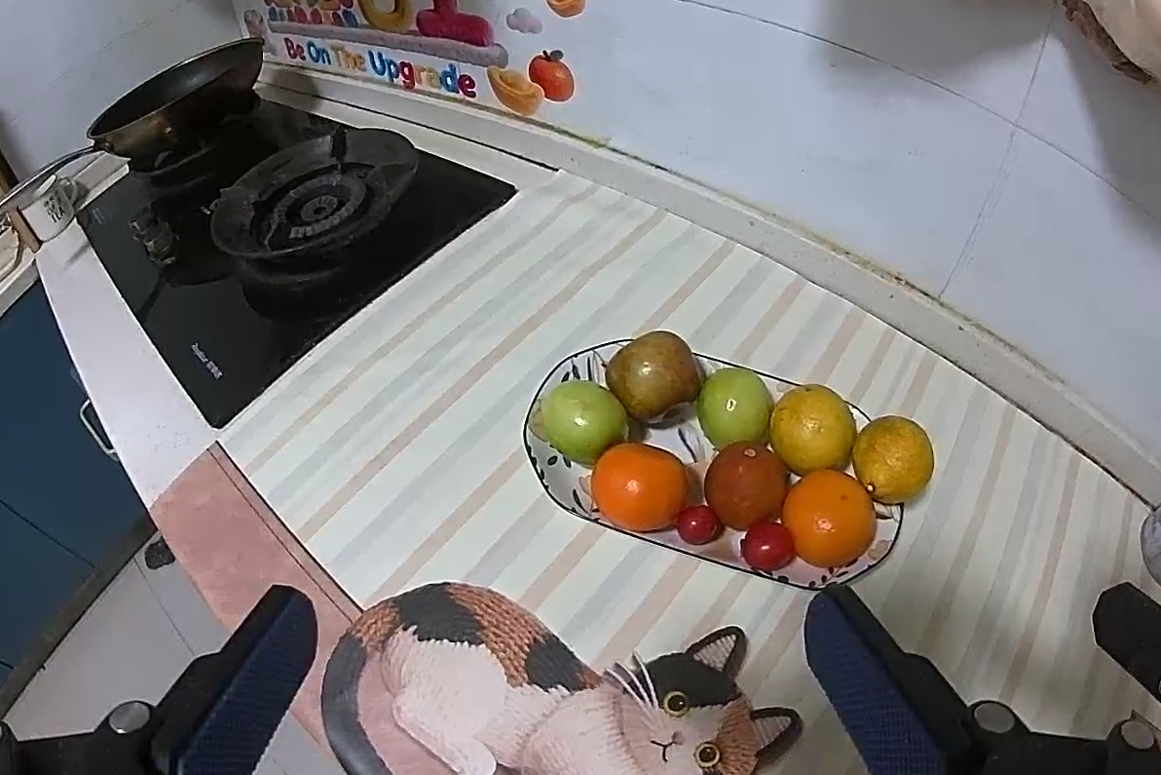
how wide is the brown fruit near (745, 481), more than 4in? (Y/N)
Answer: N
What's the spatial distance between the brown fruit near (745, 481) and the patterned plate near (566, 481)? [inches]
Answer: 4.8
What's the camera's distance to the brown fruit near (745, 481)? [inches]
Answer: 14.0
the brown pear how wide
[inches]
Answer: 2.4
